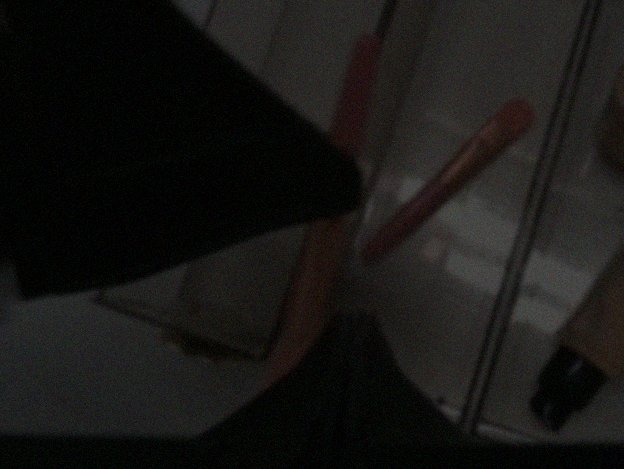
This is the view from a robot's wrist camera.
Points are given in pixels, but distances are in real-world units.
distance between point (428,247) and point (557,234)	6.1 cm
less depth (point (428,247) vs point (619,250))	point (619,250)
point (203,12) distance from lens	36.6 cm
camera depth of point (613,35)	30.1 cm
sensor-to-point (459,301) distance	29.3 cm
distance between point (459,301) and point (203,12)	21.3 cm
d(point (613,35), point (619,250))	11.4 cm
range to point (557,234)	28.8 cm
